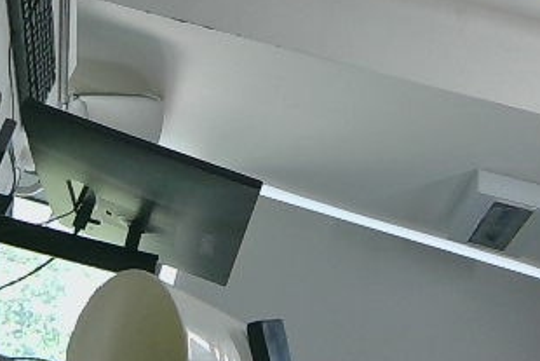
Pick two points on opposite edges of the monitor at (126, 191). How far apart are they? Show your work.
Physical size ≈ 30.9 cm
Opposite edges: (34, 159), (243, 233)
Size in the image = √((243 − 34)² + (233 − 159)²) = 222 px
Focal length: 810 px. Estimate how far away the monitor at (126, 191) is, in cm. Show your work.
Distance = focal length × physical size / size in the image = 810 × 30.9 / 222 = 112.7 cm
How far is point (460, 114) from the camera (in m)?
2.379
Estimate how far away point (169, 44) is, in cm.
248.5
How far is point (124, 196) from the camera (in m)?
1.142
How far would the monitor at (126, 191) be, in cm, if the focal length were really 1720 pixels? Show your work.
Distance = focal length × physical size / size in the image = 1720 × 30.9 / 222 = 239.4 cm
